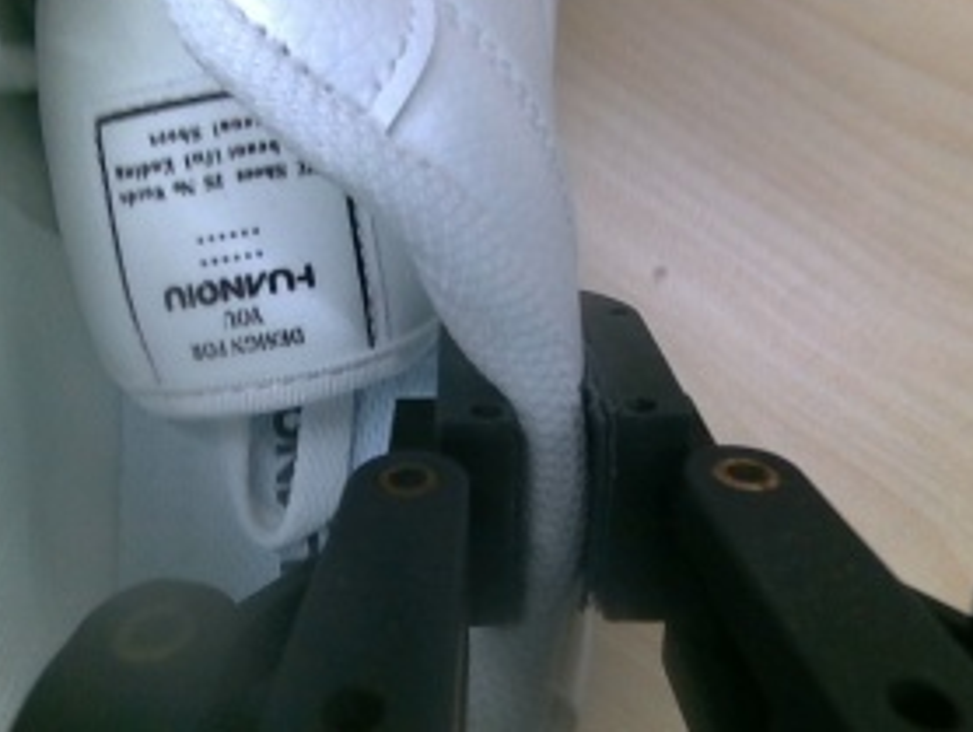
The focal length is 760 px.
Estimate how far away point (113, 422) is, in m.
0.18
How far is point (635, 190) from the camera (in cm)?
18.2
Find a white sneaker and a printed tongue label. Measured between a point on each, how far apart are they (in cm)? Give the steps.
White sneaker: pixel (404, 75), depth ≈ 8.7 cm
Printed tongue label: pixel (243, 246), depth ≈ 11.7 cm
Offset in the image plane ≈ 3.2 cm
Depth offset = 11.7 - 8.7 = 3.0 cm
Straight-line distance = sqrt(offset in the image plane^2 + depth offset^2) = sqrt(3.2^2 + 3.0^2) = 4.4 cm
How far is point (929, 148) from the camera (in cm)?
17.7
